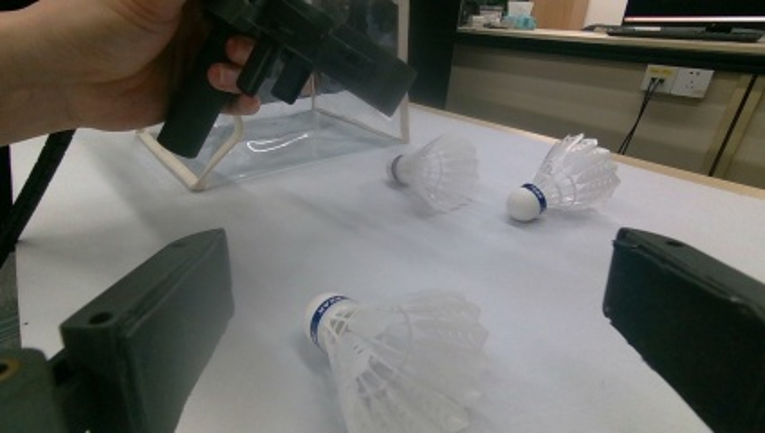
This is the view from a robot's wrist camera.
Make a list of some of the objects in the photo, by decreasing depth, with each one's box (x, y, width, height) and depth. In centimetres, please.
white power outlet: [641, 65, 37, 29]; 122.4 cm
white power outlet: [671, 69, 42, 28]; 119.3 cm
black keyboard: [606, 27, 157, 16]; 118.4 cm
white shuttlecock: [388, 135, 90, 76]; 32.4 cm
white shuttlecock: [507, 134, 114, 88]; 29.0 cm

